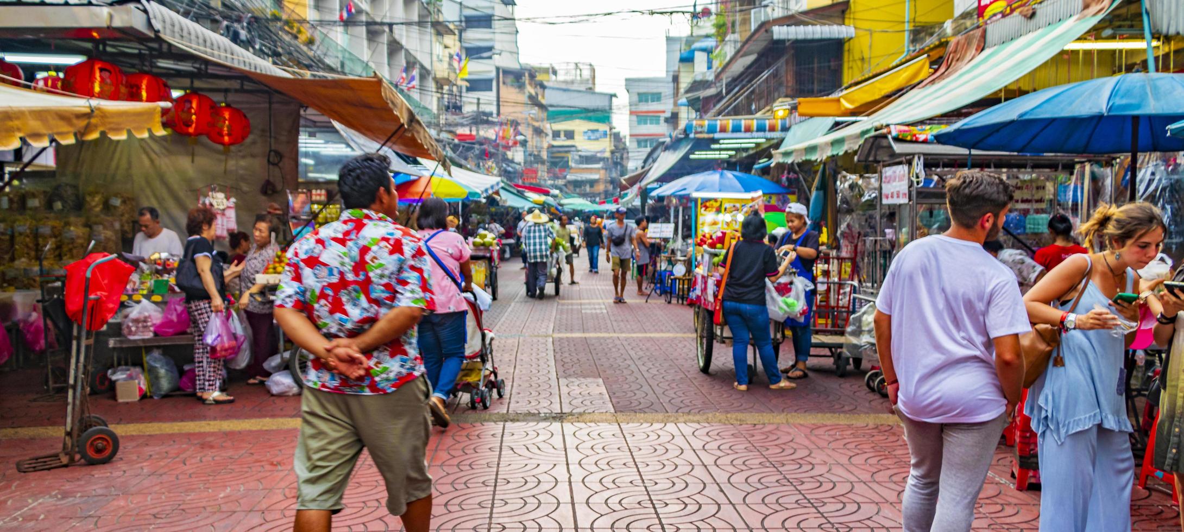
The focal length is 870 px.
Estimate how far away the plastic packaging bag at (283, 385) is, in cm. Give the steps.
Endpoints: (265, 387), (300, 387)
Real span: about 31.5 cm
Apparent span = 300 - 265 = 35 px
Depth = focal length * real span / apparent span = 870 * 31.5 / 35 = 783.0 cm
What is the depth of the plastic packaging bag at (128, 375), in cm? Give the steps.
Endpoints: (108, 370), (145, 391)
Real span: about 38.2 cm
Apparent span = sqrt((145 - 108)^2 + (391 - 370)^2) = 43 px
Depth = focal length * real span / apparent span = 870 * 38.2 / 43 = 772.9 cm
